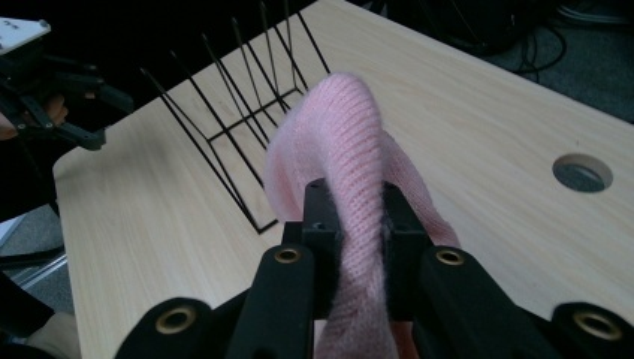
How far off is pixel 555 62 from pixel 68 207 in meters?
1.65

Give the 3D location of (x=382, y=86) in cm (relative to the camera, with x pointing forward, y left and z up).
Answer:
(45.1, -9.2, 13.2)

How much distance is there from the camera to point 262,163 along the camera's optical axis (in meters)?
0.43

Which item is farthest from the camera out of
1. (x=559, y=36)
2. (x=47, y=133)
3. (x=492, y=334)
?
(x=559, y=36)

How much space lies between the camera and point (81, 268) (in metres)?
0.40

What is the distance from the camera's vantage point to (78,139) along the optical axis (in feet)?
1.17

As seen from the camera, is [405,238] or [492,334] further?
[405,238]

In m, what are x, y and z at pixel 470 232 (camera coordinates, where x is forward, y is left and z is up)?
(0.313, -0.150, -0.050)

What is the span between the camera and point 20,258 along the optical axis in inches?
47.39

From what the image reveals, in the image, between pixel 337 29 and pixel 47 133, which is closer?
pixel 47 133

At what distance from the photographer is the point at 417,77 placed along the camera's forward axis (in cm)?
44.4

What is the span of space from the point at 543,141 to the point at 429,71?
0.561ft

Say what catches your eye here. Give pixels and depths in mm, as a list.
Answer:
- pink knit [344, 157]: 88 mm

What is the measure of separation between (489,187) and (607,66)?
1.37 m

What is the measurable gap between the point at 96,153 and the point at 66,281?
970mm

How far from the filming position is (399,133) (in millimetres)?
399

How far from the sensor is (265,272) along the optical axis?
0.07 meters

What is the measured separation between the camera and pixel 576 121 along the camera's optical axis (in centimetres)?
35.0
